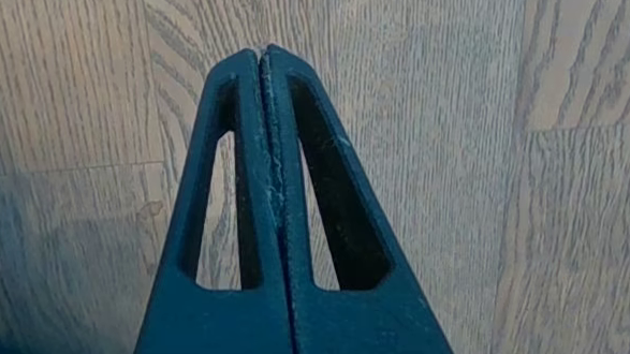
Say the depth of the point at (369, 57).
47 cm
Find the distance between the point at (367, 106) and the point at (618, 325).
29 cm
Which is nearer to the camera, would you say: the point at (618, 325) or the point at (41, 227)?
the point at (41, 227)
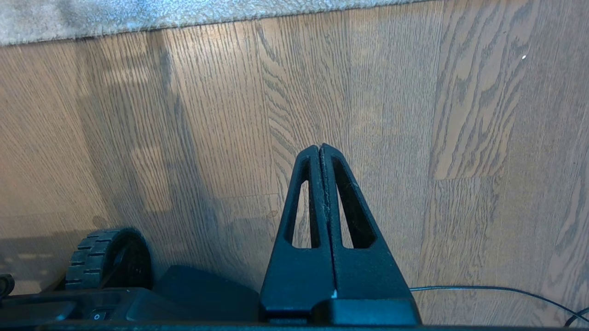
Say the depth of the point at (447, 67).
42 cm
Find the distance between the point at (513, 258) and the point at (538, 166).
19 cm
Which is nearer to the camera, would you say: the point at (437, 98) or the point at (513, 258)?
the point at (437, 98)
